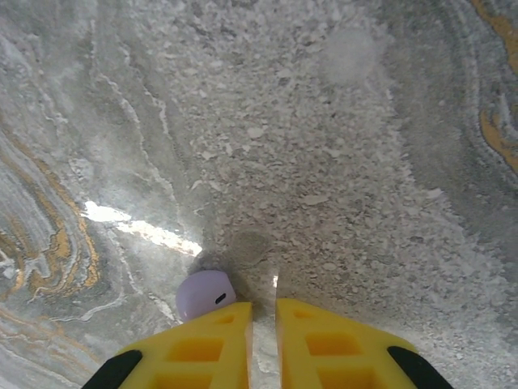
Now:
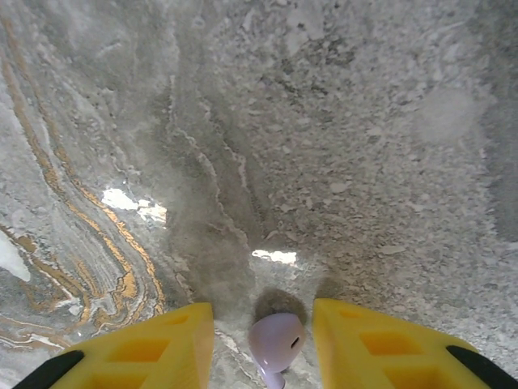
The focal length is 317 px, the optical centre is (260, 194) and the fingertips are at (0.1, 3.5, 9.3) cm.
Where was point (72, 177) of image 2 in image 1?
[3, 126]
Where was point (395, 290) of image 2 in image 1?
[323, 245]
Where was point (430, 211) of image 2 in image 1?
[347, 156]
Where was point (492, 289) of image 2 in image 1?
[418, 243]
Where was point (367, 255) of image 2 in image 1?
[291, 206]
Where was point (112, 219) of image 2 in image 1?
[43, 170]
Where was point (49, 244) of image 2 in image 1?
out of view
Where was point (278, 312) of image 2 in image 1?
[207, 270]
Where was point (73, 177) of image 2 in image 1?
[4, 126]
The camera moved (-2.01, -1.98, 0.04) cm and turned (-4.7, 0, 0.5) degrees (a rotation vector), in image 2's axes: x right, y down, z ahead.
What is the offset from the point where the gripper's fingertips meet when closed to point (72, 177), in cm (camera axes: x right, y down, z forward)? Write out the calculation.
In image 1: (3, 126)
Lens distortion: small
Corrected for the turn = (3, 126) rotated by (4.7, 0, -0.5) degrees = (-3, 101)
Parallax in y = 101 - 177 = -76 px
Pixels from centre = 101 - 194 = -93 px
Depth = (focal length × move down - pixels from centre × move ahead) / parallax = (317 × (-1.98) - (-93) × 0.04) / (-76) = (-627.66 - (-3.72)) / (-76) = -623.94 / (-76) = 8.2 cm
Right of the camera = (x - centre x) × depth / focal length = (72 - 260) × 8.2 / 317 = -4.9 cm
Down from the camera = (y - centre y) × depth / focal length = (177 - 194) × 8.2 / 317 = -0.4 cm
Offset = (right, down, depth) - fingertips = (-4.9, -0.4, 8.2) - (0.1, 3.5, 9.3) = (-5.0, -3.9, -1.1) cm
Would the fingertips close on that exact spot? no
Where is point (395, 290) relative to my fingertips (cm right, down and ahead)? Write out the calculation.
In image 1: (323, 245)
Lens distortion: small
Corrected for the turn = (323, 245) rotated by (4.7, 0, -0.5) degrees = (323, 218)
Parallax in x = 323 - 395 = -72 px
Pixels from centre = 323 - 260 = 63 px
Depth = (focal length × move right - pixels from centre × move ahead) / parallax = (317 × (-2.01) - 63 × 0.04) / (-72) = (-637.17 - 2.52) / (-72) = -639.69 / (-72) = 8.9 cm
Right of the camera = (x - centre x) × depth / focal length = (395 - 260) × 8.9 / 317 = 3.8 cm
Down from the camera = (y - centre y) × depth / focal length = (290 - 194) × 8.9 / 317 = 2.7 cm
Offset = (right, down, depth) - fingertips = (3.8, 2.7, 8.9) - (0.1, 3.5, 9.3) = (3.7, -0.8, -0.4) cm
Would the fingertips close on that exact spot? maybe
